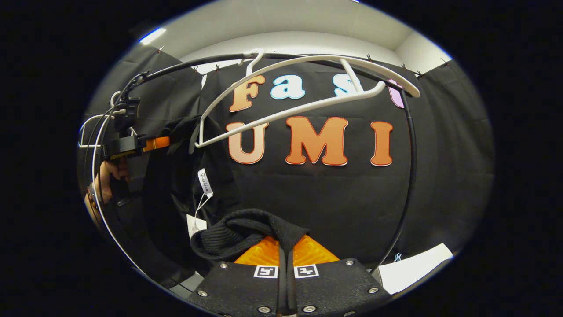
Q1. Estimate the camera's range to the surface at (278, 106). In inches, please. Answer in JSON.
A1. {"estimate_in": 35.3}

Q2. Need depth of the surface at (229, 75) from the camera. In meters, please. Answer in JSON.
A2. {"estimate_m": 0.969}

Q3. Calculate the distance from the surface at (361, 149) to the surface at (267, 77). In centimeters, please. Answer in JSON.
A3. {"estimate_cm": 91.7}

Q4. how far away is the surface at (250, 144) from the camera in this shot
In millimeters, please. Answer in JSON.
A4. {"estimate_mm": 934}

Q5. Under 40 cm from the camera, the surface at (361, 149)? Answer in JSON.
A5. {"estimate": false}

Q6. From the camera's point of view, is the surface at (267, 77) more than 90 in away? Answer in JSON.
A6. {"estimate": false}

